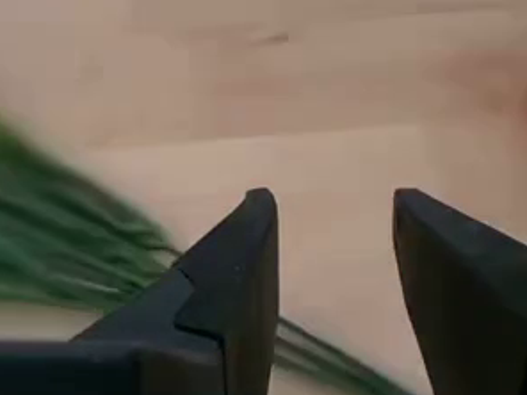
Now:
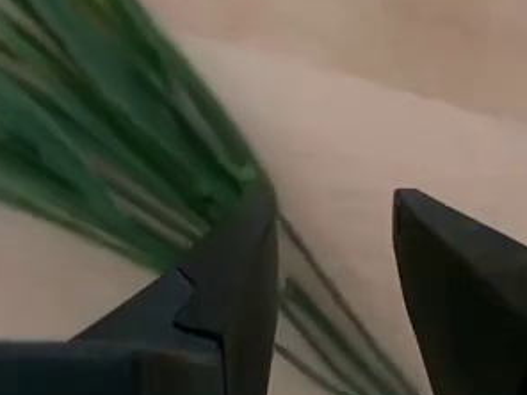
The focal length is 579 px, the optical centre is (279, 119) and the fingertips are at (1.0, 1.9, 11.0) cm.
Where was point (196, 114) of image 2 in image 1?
[93, 202]
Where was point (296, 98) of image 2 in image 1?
[162, 168]
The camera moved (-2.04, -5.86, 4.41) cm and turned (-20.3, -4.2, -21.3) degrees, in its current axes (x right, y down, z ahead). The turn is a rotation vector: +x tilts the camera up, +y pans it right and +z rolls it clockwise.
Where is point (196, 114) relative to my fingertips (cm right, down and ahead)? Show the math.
Match in image 1: (93, 202)
Lens distortion: small
With the camera's turn undone = (93, 202) rotated by (20.3, 4.2, 21.3) degrees = (154, -68)
Disparity in y = -68 − 114 = -182 px
Pixels from centre = -68 − 119 = -187 px
Depth = (focal length × move down − pixels from centre × move ahead) / disparity = (579 × (-5.86) − (-187) × 4.41) / (-182) = (-3392.94 − (-824.67)) / (-182) = -2568.27 / (-182) = 14.1 cm
Right of the camera = (x − centre x) × depth / focal length = (196 − 279) × 14.1 / 579 = -2.0 cm
Down from the camera = (y − centre y) × depth / focal length = (114 − 119) × 14.1 / 579 = -0.1 cm
From the fingertips = (right, down, depth) − fingertips = (-2.0, -0.1, 14.1) − (1.0, 1.9, 11.0) = (-3.0, -2.0, 3.1) cm
Between the fingers? no
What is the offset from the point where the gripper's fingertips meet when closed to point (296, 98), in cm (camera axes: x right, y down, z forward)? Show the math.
Match in image 1: (162, 168)
Lens distortion: small
With the camera's turn undone = (162, 168) rotated by (20.3, 4.2, 21.3) degrees = (230, -76)
Disparity in y = -76 − 98 = -174 px
Pixels from centre = -76 − 119 = -195 px
Depth = (focal length × move down − pixels from centre × move ahead) / disparity = (579 × (-5.86) − (-195) × 4.41) / (-174) = (-3392.94 − (-859.95)) / (-174) = -2532.99 / (-174) = 14.6 cm
Right of the camera = (x − centre x) × depth / focal length = (296 − 279) × 14.6 / 579 = 0.4 cm
Down from the camera = (y − centre y) × depth / focal length = (98 − 119) × 14.6 / 579 = -0.5 cm
From the fingertips = (right, down, depth) − fingertips = (0.4, -0.5, 14.6) − (1.0, 1.9, 11.0) = (-0.6, -2.4, 3.6) cm
Between the fingers? no
